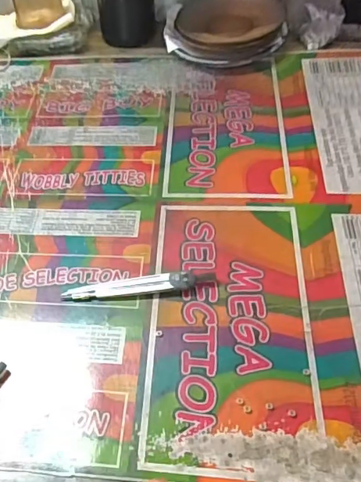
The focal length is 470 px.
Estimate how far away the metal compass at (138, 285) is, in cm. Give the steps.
Edge pixels: (61, 298), (215, 275)
True size ~ 11.5 cm
Size in the image = sqrt((215 - 61)**2 + (298 - 275)**2) = 156 px
Distance from the camera = focal length * true size / size in the image = 470 * 11.5 / 156 = 34.6 cm
